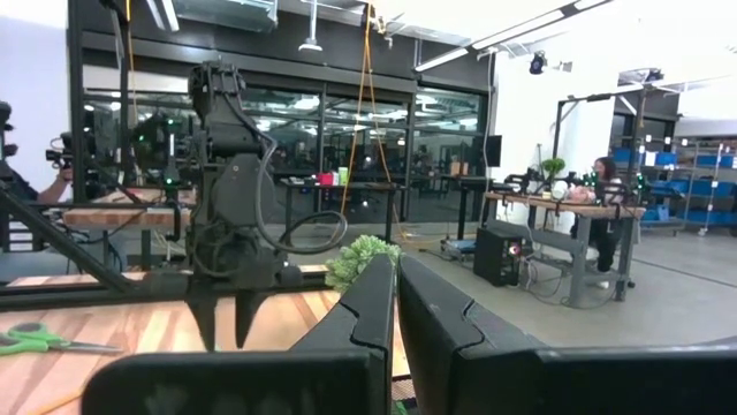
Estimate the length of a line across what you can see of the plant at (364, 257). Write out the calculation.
Real size ≈ 11.6 cm
Opposite edges: (325, 279), (388, 244)
Apparent size = √((388 − 325)² + (279 − 244)²) = 72 px
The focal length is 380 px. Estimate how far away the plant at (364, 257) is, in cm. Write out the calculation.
Distance from the camera = focal length × real size / apparent size = 380 × 11.6 / 72 = 61.2 cm
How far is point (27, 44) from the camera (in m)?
3.37
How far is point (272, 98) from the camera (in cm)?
490.5
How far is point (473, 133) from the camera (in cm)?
564.2
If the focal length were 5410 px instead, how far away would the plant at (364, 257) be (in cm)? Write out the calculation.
Distance from the camera = focal length × real size / apparent size = 5410 × 11.6 / 72 = 871.6 cm
